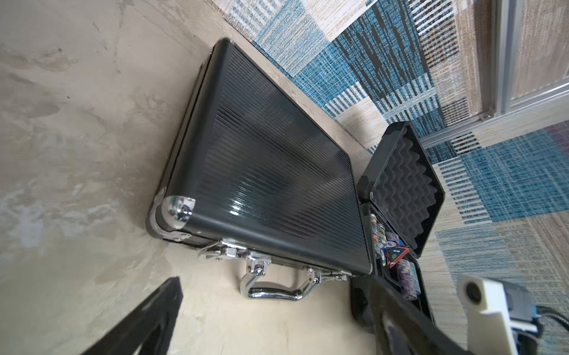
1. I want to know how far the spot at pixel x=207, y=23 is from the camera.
roughly 12.2 in
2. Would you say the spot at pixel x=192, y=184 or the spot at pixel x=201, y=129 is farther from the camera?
the spot at pixel x=201, y=129
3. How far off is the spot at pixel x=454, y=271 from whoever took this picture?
roughly 24.2 in
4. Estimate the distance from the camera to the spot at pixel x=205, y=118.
roughly 6.6 in
